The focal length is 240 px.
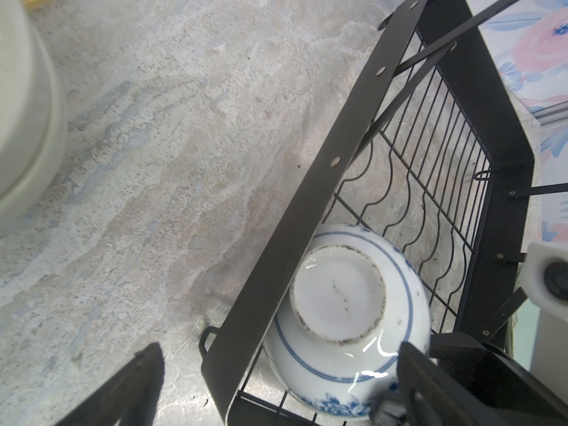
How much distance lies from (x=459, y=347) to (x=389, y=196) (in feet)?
0.556

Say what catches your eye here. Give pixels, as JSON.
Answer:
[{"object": "blue-and-white patterned bowl", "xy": [347, 307]}, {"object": "black wire dish rack", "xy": [299, 220]}]

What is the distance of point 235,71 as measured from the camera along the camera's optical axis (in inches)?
7.82

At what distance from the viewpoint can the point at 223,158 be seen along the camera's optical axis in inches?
7.42

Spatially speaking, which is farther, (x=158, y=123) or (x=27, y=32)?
(x=158, y=123)

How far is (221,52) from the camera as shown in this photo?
0.634ft

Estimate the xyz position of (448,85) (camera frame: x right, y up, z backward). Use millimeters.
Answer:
(220, 160, -326)

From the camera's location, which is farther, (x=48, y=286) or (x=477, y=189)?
(x=477, y=189)

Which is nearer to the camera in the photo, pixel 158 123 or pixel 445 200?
pixel 158 123

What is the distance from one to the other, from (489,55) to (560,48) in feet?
1.079

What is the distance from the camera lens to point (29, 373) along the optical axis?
0.126 meters

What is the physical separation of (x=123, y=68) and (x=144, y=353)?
166mm

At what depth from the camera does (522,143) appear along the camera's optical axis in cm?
34.0

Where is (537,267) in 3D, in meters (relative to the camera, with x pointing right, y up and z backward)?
(0.138, -0.028, -0.131)

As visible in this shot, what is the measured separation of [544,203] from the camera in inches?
23.44

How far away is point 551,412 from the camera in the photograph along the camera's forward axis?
0.371ft

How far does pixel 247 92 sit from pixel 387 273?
170 mm

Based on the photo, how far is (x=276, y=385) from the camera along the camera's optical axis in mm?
197
